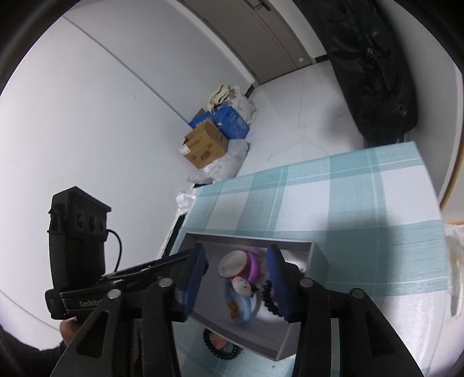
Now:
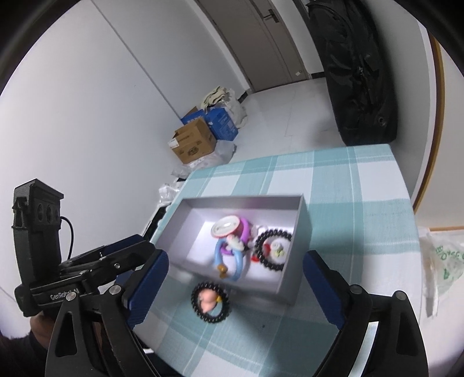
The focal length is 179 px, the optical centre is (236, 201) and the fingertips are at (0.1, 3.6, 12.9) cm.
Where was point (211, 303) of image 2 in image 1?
[223, 341]
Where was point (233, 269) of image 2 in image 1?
[242, 310]
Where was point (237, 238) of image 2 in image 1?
[243, 281]
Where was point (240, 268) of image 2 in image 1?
[248, 311]
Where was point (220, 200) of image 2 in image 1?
[224, 238]
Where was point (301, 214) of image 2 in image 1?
[313, 256]
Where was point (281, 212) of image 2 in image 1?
[292, 251]
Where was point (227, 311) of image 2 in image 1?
[239, 349]
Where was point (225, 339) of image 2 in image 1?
[238, 374]
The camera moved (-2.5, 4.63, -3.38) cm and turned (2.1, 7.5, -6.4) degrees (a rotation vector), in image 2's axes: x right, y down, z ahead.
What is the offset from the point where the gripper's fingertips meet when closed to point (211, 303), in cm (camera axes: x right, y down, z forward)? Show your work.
In image 1: (223, 341)
Lens distortion: too large to triangulate
Estimated depth ≈ 18.4 cm
Right of the camera ≈ -2.9 cm
Down from the camera ≈ 12.0 cm
From the fingertips = (right, down, depth) - fingertips = (-2.9, 12.0, 18.4) - (0.1, 3.6, 12.9) = (-3.0, 8.4, 5.5) cm
Between the fingers? no
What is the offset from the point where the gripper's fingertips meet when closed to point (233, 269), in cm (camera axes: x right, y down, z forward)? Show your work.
In image 1: (242, 310)
Lens distortion: too large to triangulate
Estimated depth ≈ 21.5 cm
Right of the camera ≈ -0.4 cm
Down from the camera ≈ 8.7 cm
From the fingertips = (right, down, depth) - fingertips = (-0.4, 8.7, 21.5) - (0.1, 3.6, 12.9) = (-0.5, 5.1, 8.6) cm
Between the fingers? no
